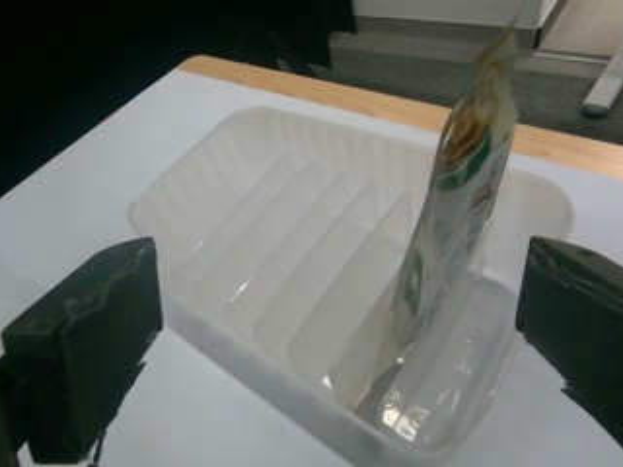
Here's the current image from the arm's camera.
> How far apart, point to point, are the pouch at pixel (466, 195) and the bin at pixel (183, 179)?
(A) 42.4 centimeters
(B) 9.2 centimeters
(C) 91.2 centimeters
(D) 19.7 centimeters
D
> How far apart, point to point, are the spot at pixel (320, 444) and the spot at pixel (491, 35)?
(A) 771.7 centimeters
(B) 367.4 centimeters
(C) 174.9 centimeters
C
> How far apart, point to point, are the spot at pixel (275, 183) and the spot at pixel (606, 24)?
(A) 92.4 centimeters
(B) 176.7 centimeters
B
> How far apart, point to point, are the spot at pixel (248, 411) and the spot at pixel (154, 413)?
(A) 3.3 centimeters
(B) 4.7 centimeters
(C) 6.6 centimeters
C
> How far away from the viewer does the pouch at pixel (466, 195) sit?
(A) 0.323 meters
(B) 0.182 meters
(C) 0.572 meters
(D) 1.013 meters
B
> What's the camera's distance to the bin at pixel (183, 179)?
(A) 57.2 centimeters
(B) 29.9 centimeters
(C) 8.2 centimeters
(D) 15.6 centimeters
B
